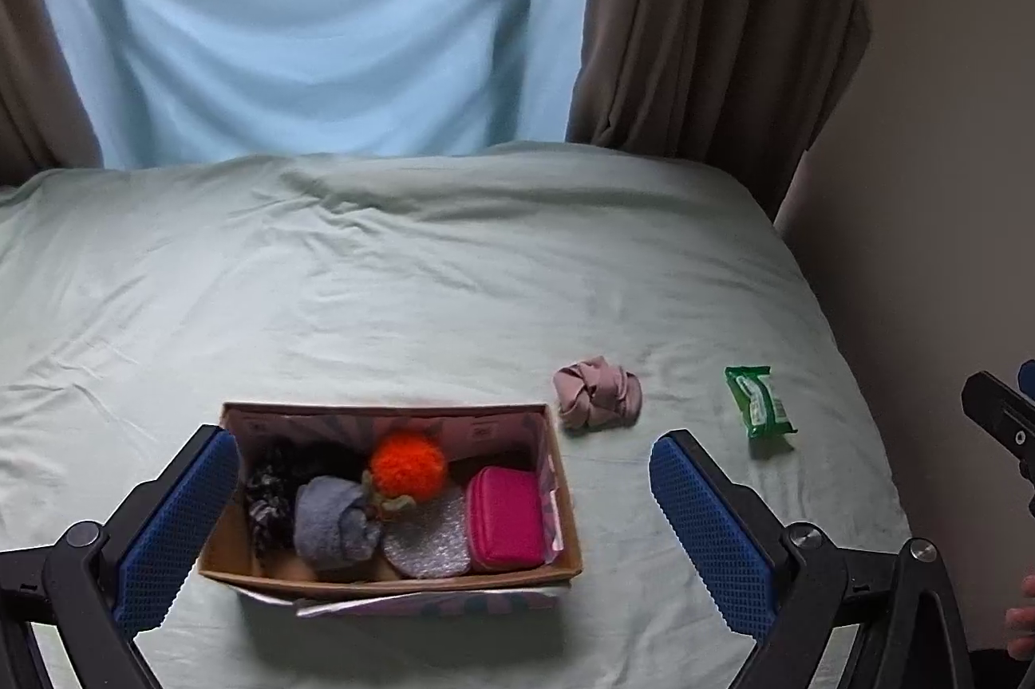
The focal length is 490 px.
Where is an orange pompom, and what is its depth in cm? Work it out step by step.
Position in the image: (408, 464)
Edge pixels: (369, 466), (446, 466)
Size in pixels = 446 - 369 = 77 px
Actual size ≈ 7.0 cm
Distance from the camera = focal length * actual size / size in pixels = 490 * 7.0 / 77 = 44.5 cm
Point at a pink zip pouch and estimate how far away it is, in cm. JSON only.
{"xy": [506, 521], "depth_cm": 40.9}
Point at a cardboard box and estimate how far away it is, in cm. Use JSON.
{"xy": [510, 435], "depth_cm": 47.1}
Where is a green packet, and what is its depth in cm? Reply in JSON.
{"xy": [763, 414], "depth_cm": 48.1}
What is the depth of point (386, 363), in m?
0.58
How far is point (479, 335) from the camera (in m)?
0.61
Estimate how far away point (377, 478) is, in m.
0.42
